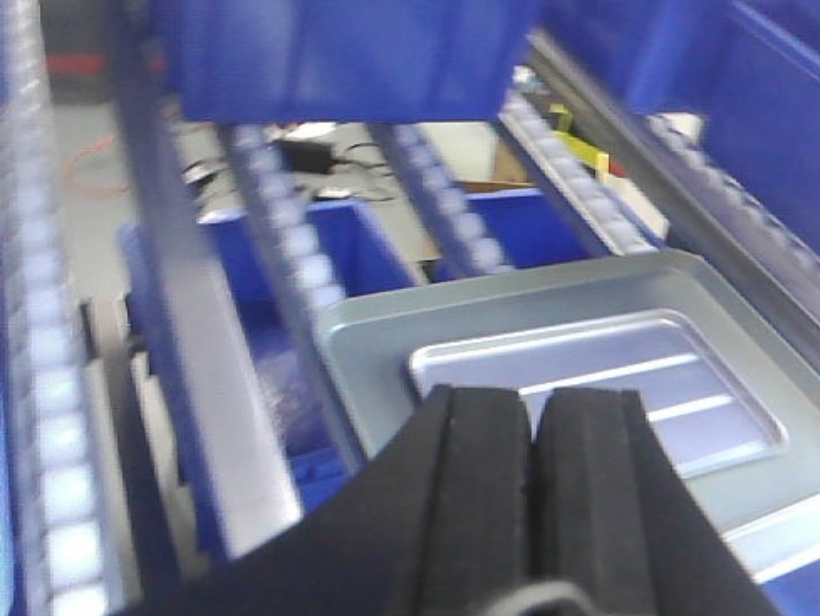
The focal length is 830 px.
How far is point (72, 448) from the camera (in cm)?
44.2
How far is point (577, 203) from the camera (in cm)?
83.3
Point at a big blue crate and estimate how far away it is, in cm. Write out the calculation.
Location: (374, 10)
Edge pixels: (151, 11), (537, 11)
Apparent span = 537 − 151 = 386 px
Physical span ≈ 33.3 cm
Distance from the camera = focal length × physical span ÷ apparent span = 830 × 33.3 ÷ 386 = 71.6 cm
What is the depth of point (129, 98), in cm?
68.2
